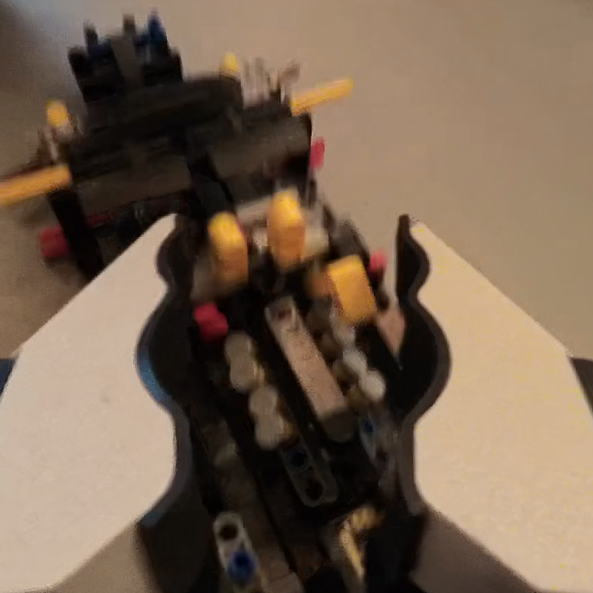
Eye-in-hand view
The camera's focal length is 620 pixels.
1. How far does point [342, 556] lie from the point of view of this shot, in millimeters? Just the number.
150
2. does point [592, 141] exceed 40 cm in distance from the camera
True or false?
False.
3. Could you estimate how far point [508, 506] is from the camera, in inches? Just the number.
2.8
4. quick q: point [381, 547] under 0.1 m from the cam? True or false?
False.
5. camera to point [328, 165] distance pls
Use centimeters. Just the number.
24.7
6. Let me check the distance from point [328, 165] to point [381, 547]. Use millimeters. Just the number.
147
